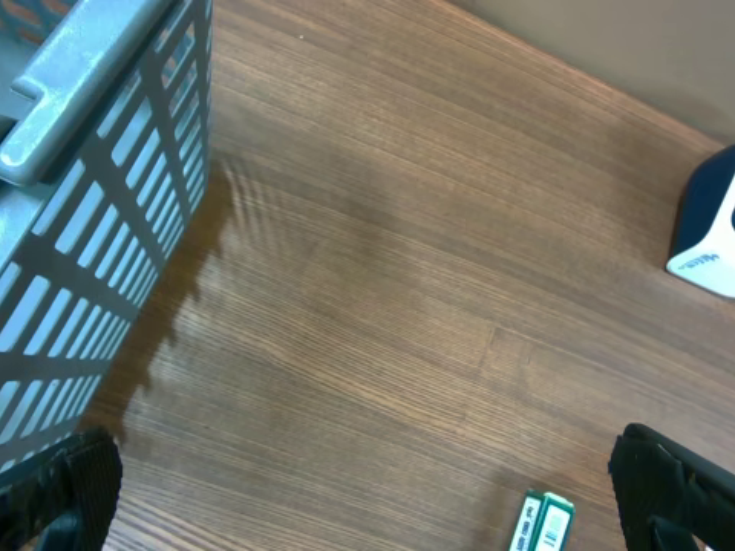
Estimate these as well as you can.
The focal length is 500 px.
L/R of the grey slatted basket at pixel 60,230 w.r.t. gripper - left
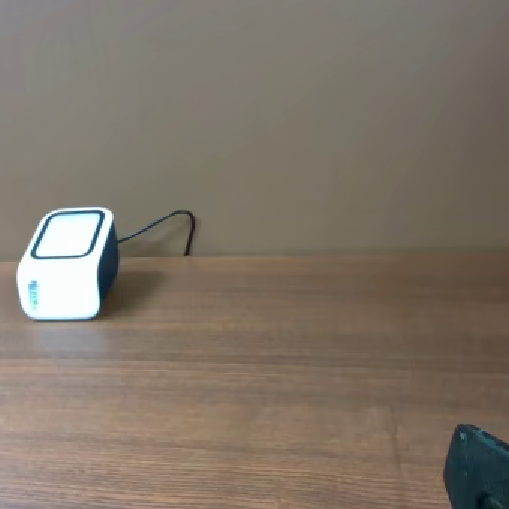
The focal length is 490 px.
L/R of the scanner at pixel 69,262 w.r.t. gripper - left
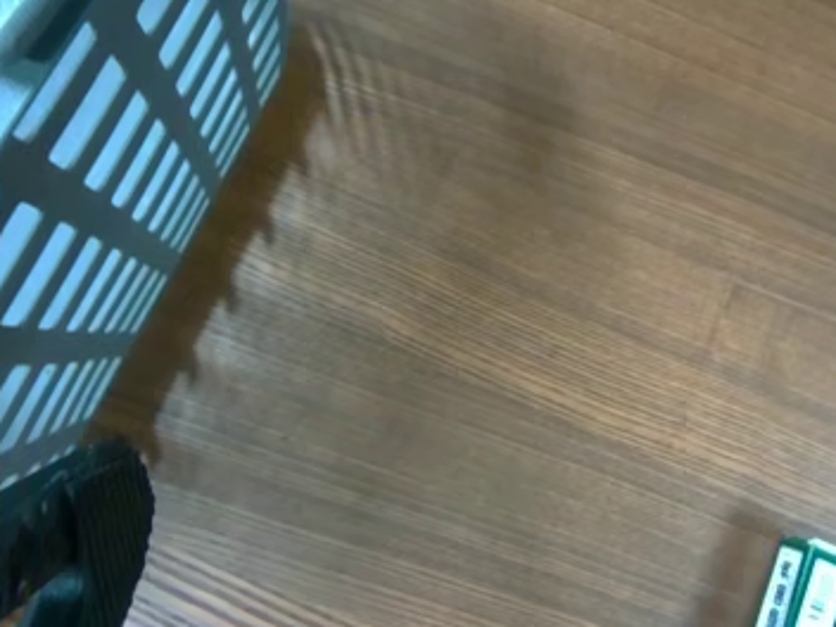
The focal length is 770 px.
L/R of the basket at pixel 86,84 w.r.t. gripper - left
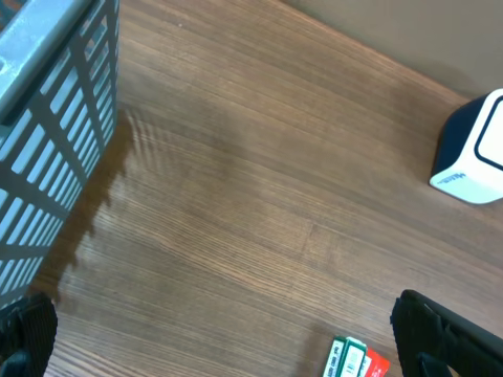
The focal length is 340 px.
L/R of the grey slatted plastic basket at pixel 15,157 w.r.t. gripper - left
